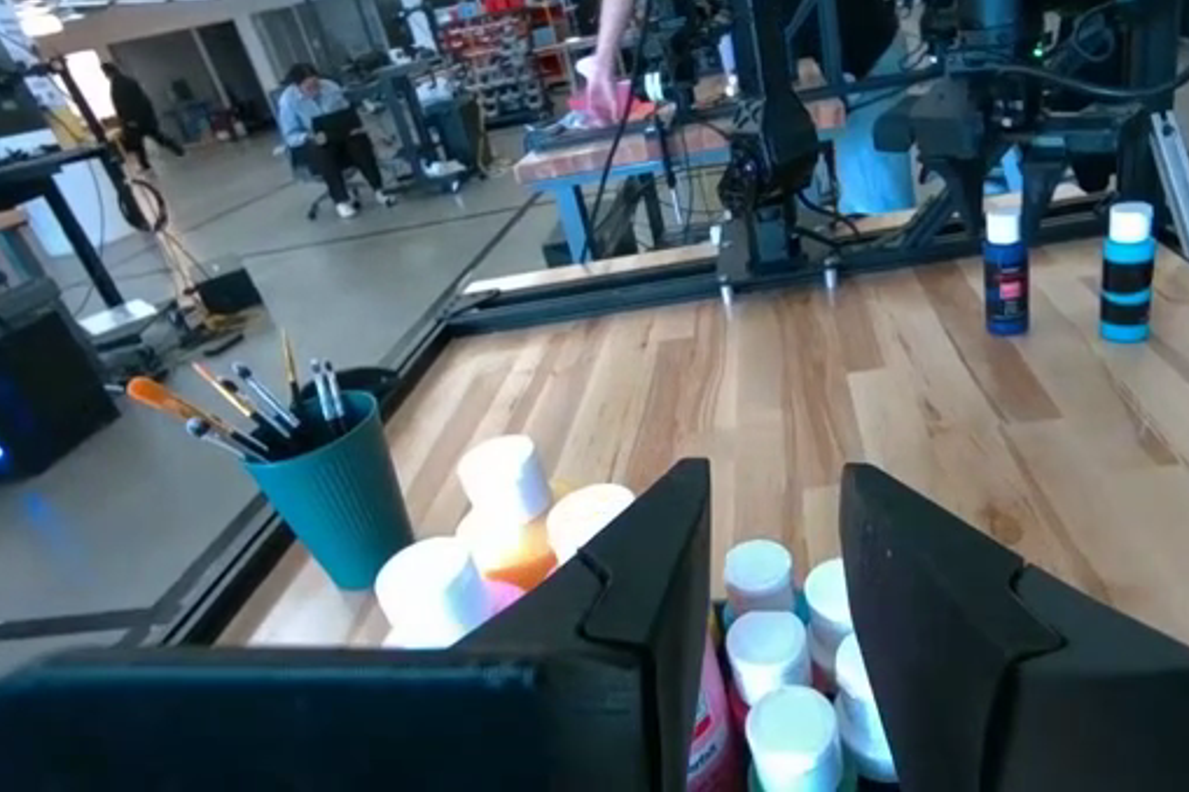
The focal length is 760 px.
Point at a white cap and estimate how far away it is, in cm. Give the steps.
Location: (790, 720)
Endpoints: (748, 739), (839, 739)
Apparent size = 839 - 748 = 91 px
True size: about 2.6 cm
Distance from the camera = focal length * true size / apparent size = 760 * 2.6 / 91 = 21.7 cm
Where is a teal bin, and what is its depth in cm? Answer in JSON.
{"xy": [335, 496], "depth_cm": 43.7}
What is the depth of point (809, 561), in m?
0.425
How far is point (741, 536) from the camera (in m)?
0.454
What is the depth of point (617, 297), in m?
0.817
